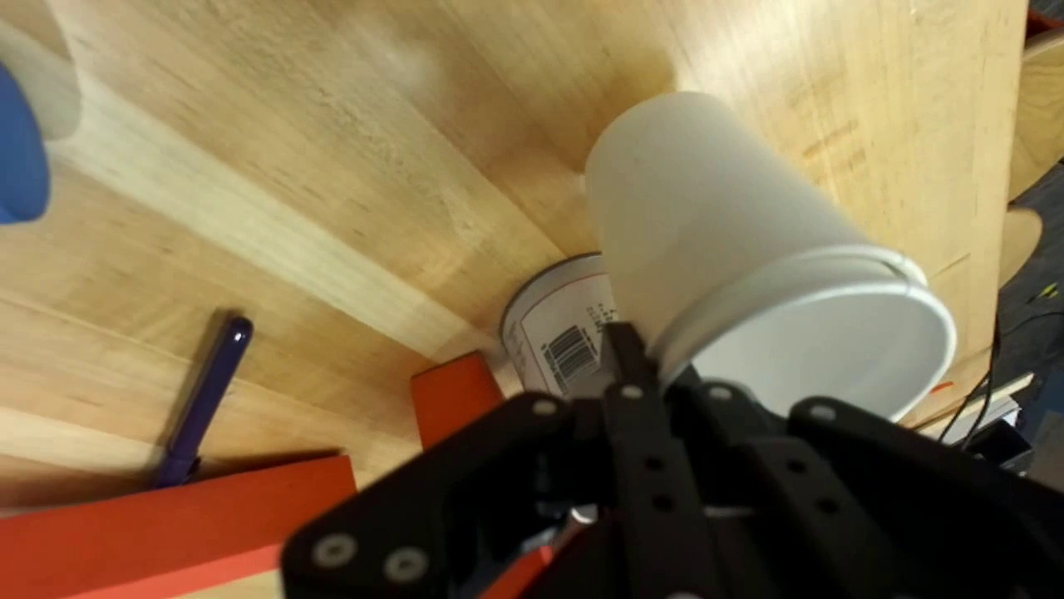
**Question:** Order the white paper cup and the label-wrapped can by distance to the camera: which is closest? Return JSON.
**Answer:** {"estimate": "white paper cup"}

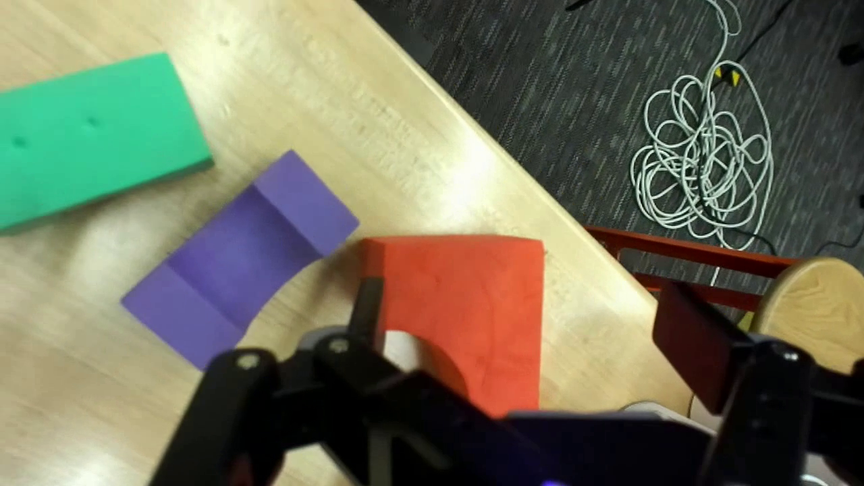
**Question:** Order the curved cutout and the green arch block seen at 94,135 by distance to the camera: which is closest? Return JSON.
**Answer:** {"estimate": "green arch block"}

